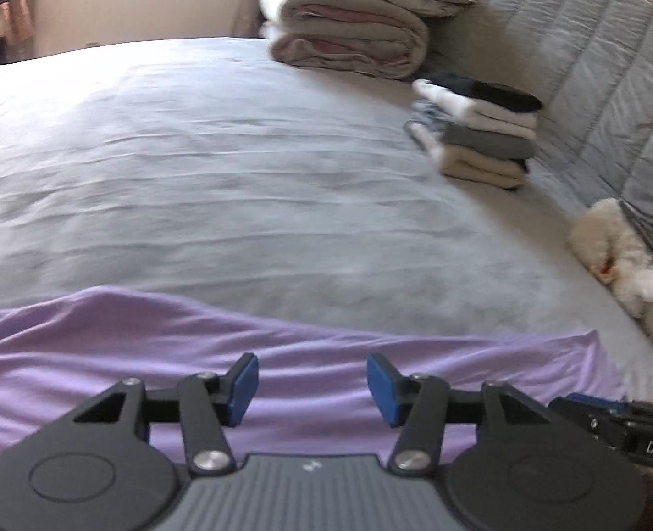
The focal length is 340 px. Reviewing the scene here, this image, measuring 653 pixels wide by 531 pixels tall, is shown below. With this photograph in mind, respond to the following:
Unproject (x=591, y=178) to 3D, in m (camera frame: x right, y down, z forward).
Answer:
(0.631, -0.212, 0.614)

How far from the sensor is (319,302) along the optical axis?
28.2cm

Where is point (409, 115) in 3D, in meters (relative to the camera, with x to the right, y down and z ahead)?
(0.196, -0.351, 0.732)

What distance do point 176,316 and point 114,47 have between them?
1.392 meters

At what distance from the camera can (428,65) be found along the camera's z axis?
42.01 inches

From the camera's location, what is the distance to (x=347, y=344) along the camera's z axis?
252 millimetres

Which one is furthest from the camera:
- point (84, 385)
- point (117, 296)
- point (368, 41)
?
point (368, 41)

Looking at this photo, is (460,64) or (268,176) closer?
(268,176)

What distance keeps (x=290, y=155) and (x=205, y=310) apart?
289mm

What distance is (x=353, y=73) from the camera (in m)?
0.960

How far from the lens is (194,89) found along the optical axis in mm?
622

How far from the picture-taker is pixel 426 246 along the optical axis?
0.376 metres

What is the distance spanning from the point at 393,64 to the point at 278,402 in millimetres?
1114

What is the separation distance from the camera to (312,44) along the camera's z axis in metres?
0.905

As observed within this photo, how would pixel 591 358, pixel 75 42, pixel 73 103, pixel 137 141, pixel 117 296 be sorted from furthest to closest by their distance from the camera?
pixel 75 42 → pixel 73 103 → pixel 137 141 → pixel 591 358 → pixel 117 296

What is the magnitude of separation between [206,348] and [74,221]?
21.6 cm

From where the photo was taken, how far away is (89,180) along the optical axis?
0.338 m

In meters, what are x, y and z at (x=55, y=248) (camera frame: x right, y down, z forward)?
(-0.260, -0.020, 0.255)

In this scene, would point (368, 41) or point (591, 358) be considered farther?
point (368, 41)

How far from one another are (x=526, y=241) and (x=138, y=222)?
50.7cm

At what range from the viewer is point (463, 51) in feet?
3.065

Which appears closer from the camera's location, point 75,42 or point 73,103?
point 73,103

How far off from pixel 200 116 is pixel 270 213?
0.979 feet
